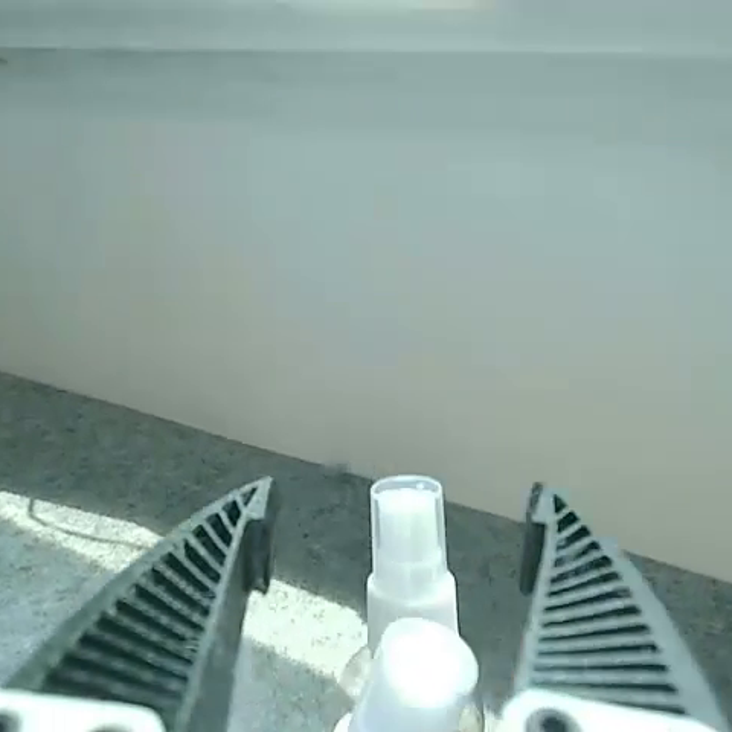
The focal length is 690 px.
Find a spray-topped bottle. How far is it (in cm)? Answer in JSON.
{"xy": [410, 583], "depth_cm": 16.3}
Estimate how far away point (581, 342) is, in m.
0.338
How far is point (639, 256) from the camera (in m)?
0.311
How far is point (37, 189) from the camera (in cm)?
47.2
